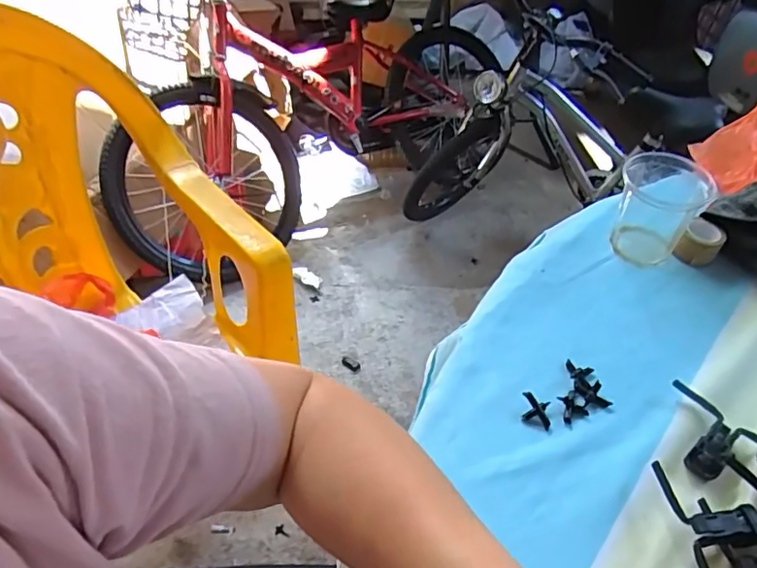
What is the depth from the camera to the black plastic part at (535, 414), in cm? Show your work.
Opposite edges: (523, 392), (548, 431)
Actual span across the line of sight ≈ 3.1 cm
Apparent span = sqrt((548 - 523)^2 + (431 - 392)^2) = 46 px
Focal length ≈ 570 px
Depth = focal length * actual span / apparent span = 570 * 3.1 / 46 = 38.4 cm
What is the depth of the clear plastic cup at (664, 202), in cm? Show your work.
Opposite edges: (656, 151), (656, 265)
Actual span across the line of sight ≈ 9.7 cm
Apparent span = 265 - 151 = 114 px
Depth = focal length * actual span / apparent span = 570 * 9.7 / 114 = 48.5 cm
